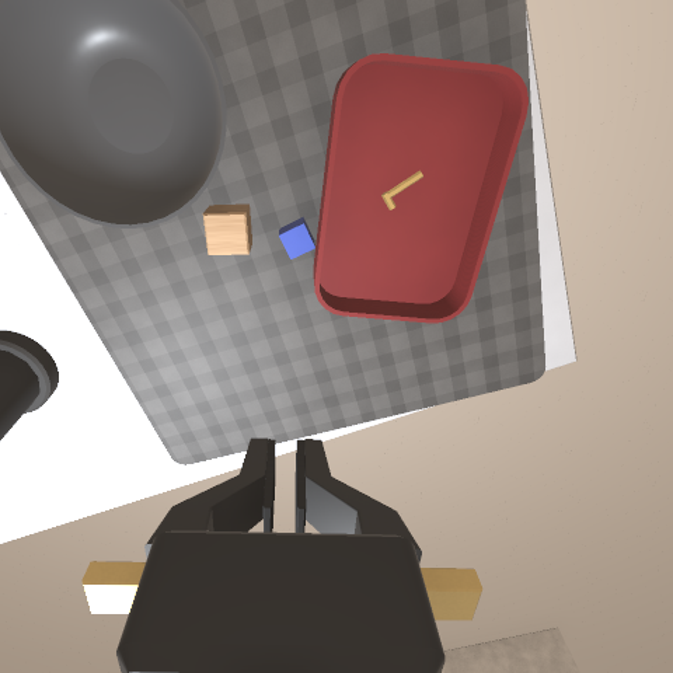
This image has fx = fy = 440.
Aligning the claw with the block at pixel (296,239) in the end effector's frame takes 0.5 cm right and 1.3 cm up.
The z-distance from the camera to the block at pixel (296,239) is 36.4 cm.
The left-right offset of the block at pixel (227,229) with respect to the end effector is 5.0 cm left.
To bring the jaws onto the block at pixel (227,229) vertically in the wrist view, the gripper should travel 2.3 cm up.
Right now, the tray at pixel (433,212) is 29.5 cm from the gripper tips.
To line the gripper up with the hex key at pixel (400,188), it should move 9.0 cm right and 5.1 cm up.
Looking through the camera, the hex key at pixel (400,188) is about 35.9 cm away.
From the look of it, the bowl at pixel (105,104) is 33.6 cm from the camera.
